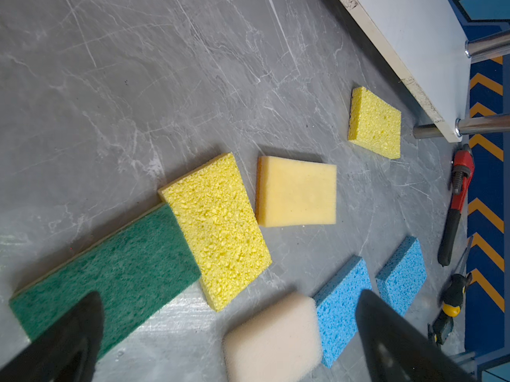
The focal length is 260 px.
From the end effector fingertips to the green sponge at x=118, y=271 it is 13.1 centimetres.
